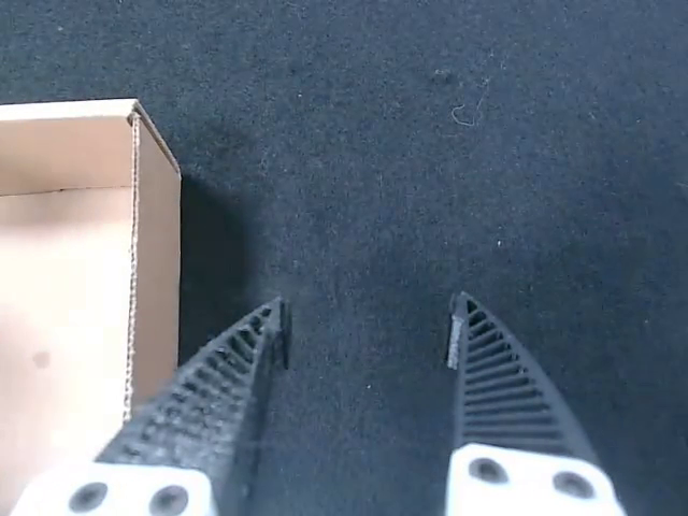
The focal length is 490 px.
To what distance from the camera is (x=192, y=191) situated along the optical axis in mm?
208

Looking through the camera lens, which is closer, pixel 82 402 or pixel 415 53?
pixel 82 402

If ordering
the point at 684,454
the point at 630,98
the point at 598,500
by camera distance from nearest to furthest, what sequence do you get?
1. the point at 598,500
2. the point at 684,454
3. the point at 630,98

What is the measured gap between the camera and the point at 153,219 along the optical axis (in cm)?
16.7

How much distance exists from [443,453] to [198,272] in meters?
0.115

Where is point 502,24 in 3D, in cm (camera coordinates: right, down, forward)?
(7.7, -10.6, 22.9)

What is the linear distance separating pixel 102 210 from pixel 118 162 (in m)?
0.029

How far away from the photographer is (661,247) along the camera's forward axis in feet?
0.631

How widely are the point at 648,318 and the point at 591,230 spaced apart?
39 millimetres

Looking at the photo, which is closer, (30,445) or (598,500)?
(598,500)

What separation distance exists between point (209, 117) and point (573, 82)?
163mm

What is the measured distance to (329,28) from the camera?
232mm

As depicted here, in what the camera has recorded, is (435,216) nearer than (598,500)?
No

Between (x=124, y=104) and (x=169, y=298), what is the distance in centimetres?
6.7

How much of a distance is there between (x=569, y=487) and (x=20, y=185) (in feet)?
0.708

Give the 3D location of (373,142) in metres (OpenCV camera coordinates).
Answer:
(0.015, -0.048, 0.212)

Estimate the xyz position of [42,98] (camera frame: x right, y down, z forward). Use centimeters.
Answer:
(-13.6, -7.1, 22.5)

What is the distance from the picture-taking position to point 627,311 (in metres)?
0.185

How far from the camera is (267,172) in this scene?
209mm

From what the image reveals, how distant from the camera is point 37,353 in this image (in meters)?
0.187

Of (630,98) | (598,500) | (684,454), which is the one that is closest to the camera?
(598,500)

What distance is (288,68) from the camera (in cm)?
22.5

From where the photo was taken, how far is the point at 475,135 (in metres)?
0.211
